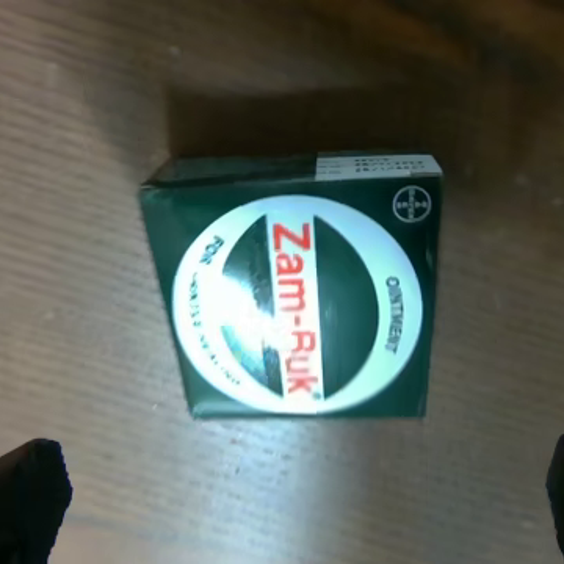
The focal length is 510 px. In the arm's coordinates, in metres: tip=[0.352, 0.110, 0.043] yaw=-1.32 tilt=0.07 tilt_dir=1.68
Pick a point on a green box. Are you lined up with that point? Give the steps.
Green box: pixel (293, 240)
Spot straight below the gripper: (299, 375)
Offset right in the image ≈ -0.002 m
Offset up in the image ≈ 0.035 m
Image right, in the arm's axes = (cos(yaw), sin(yaw)) = (cos(-1.32), sin(-1.32)) = (0.248, -0.969)
Image up, in the arm's axes = (-sin(yaw), cos(yaw)) = (0.969, 0.248)
Move = offset right × image right + offset up × image up = -0.002 × (0.248, -0.969) + 0.035 × (0.969, 0.248) = (0.033, 0.011) m
Target = tip + move = (0.352, 0.110) + (0.033, 0.011) = (0.385, 0.121) m
Distance to move = √(0.033² + 0.011²) = 0.035 m
Lined up (within 0.02 m)? 0.035 ≥ 0.02, so no
